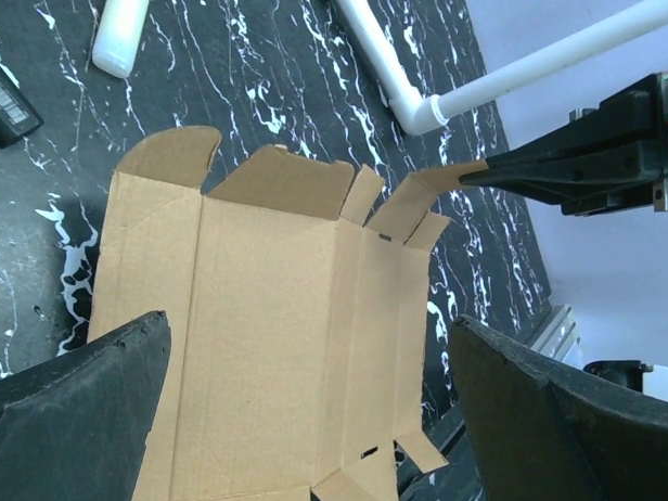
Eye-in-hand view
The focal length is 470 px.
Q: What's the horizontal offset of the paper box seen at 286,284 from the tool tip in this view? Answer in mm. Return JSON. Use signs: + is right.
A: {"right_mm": -15}
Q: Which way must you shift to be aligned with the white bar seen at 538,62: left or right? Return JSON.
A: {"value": "right"}
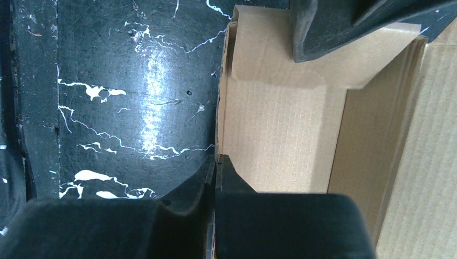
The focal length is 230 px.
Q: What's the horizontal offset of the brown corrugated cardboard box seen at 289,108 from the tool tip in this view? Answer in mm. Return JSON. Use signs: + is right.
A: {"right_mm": 51}
